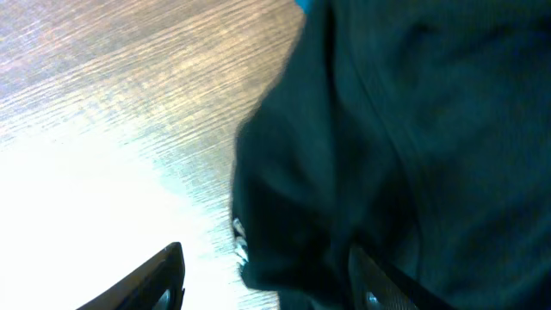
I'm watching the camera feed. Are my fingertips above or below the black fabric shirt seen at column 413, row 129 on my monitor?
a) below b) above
a)
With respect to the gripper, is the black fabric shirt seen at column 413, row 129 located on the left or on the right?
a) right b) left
a)
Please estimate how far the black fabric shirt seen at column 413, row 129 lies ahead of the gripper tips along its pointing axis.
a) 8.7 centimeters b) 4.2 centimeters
b)
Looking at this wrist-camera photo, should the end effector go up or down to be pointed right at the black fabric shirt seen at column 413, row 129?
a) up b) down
a)
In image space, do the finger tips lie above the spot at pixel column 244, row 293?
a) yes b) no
a)
